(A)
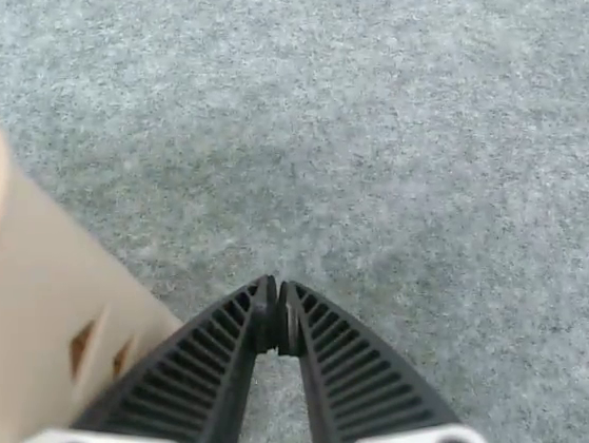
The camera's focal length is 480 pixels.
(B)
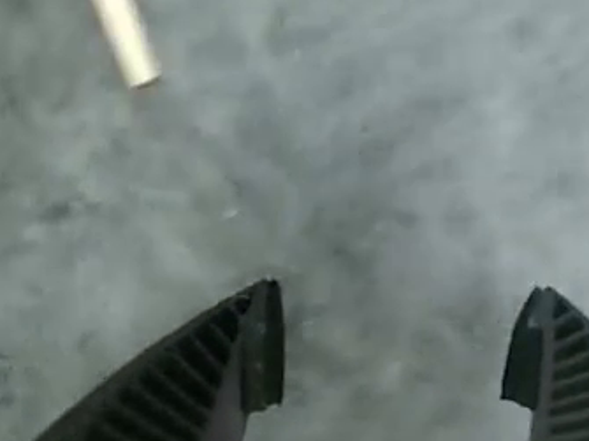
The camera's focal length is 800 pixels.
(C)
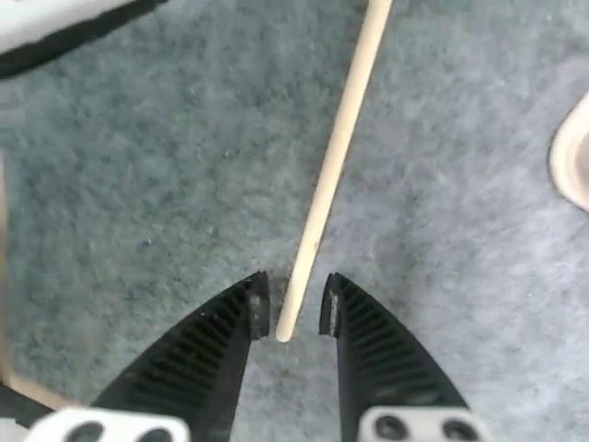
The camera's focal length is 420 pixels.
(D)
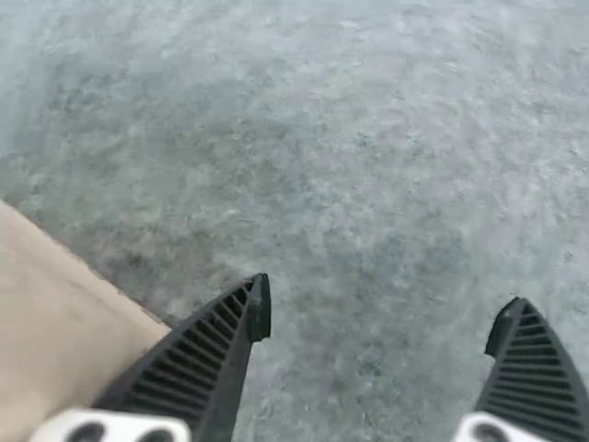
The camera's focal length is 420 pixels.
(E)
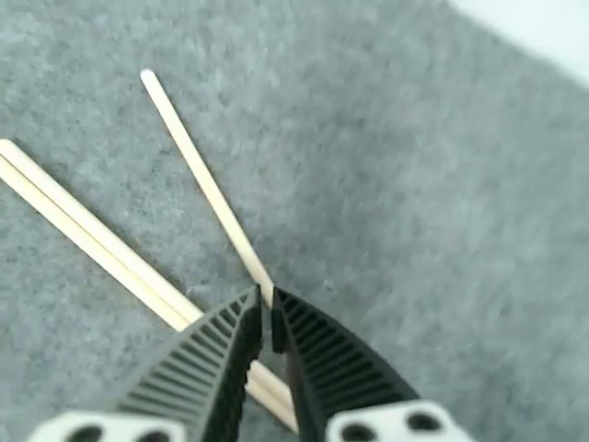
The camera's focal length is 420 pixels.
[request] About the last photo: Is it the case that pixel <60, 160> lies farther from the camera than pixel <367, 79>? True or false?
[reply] false
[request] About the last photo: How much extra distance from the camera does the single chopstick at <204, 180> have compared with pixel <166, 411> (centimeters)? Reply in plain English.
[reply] The front-to-back separation from pixel <166, 411> back to the single chopstick at <204, 180> is 8.0 cm.
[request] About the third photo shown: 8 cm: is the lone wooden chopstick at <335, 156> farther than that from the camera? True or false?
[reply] true
